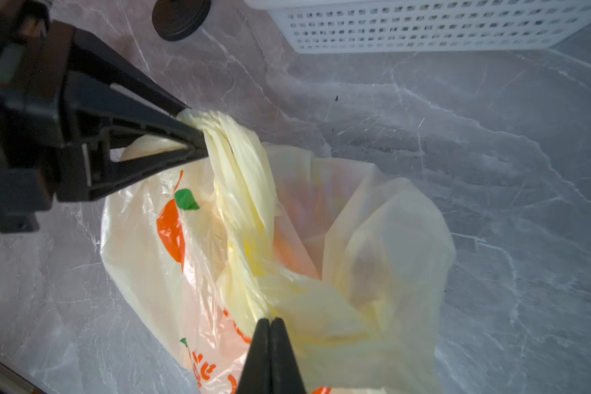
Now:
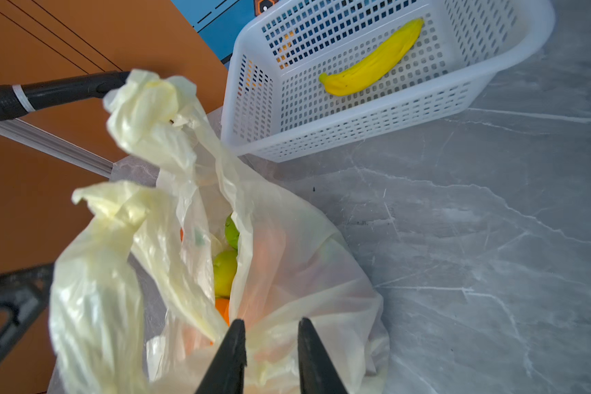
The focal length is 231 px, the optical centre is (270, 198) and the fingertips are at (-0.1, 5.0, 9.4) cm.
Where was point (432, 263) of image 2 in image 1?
[452, 208]
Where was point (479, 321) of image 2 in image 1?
[481, 270]
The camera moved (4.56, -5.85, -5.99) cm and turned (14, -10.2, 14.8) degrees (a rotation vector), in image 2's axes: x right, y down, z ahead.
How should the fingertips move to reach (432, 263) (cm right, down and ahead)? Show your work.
Match in image 1: (452, 208)
Lens distortion: small
Without the rotation = (452, 208) rotated by (-14, 10.2, -14.8) degrees = (538, 209)
Shift in x = 538 - 432 = 106 px
Pixels from centre = 538 - 270 = 268 px
Depth = (focal length * move right - pixels from centre * move ahead) / shift = (231 * 4.56 - 268 * (-5.99)) / 106 = (1053.36 - (-1605.32)) / 106 = 2658.68 / 106 = 25.1 cm
Right of the camera: about 17.7 cm
Down from the camera: about 6.7 cm
From the fingertips = (right, down, depth) - fingertips = (17.7, 6.7, 25.1) - (-0.1, 5.0, 9.4) = (17.8, 1.7, 15.7) cm
Between the fingers? no
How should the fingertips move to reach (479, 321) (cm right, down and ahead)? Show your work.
Match in image 1: (481, 270)
Lens distortion: small
Without the rotation = (481, 270) rotated by (-14, 10.2, -14.8) degrees = (626, 278)
Shift in x = 626 - 479 = 147 px
Pixels from centre = 626 - 270 = 356 px
Depth = (focal length * move right - pixels from centre * move ahead) / shift = (231 * 4.56 - 356 * (-5.99)) / 147 = (1053.36 - (-2132.44)) / 147 = 3185.8 / 147 = 21.7 cm
Right of the camera: about 19.7 cm
Down from the camera: about 11.0 cm
From the fingertips = (right, down, depth) - fingertips = (19.7, 11.0, 21.7) - (-0.1, 5.0, 9.4) = (19.8, 6.0, 12.3) cm
Between the fingers? no
